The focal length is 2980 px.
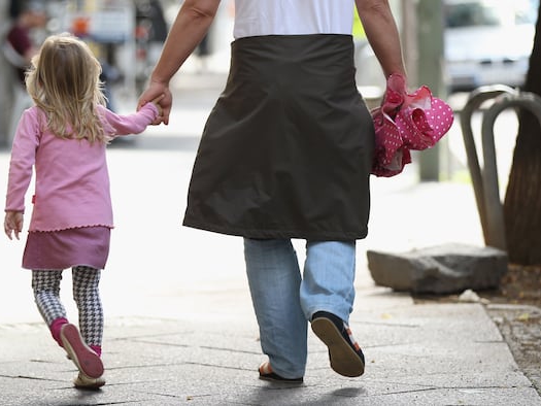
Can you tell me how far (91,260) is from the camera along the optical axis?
32.2 ft

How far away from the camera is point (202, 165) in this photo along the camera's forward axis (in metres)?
9.52

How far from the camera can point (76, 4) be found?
4833 centimetres

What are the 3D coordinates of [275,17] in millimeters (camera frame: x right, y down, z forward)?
(16, -578, 9256)

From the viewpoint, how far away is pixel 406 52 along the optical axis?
31.2 meters

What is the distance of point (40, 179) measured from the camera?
32.3ft

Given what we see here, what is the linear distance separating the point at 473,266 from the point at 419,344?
9.47 ft

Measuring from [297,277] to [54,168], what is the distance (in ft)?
2.88

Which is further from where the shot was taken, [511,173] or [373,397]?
[511,173]

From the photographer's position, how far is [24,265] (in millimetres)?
9872

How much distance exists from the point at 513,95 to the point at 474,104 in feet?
2.82

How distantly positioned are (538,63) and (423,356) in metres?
5.28

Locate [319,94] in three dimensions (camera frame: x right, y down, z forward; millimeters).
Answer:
(154, -338, 9257)

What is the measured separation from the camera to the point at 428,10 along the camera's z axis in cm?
2744

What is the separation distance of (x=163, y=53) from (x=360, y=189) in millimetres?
837

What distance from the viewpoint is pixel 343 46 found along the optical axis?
936 centimetres

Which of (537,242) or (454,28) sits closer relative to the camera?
(537,242)

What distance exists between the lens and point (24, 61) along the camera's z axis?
36.4 m

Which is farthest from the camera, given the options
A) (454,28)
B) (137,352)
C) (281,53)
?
(454,28)

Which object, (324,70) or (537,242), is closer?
(324,70)

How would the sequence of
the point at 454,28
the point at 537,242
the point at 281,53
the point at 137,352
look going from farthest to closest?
the point at 454,28
the point at 537,242
the point at 137,352
the point at 281,53

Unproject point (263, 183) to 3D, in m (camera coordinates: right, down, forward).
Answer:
(-0.02, -0.06, 9.30)

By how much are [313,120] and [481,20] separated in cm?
4960
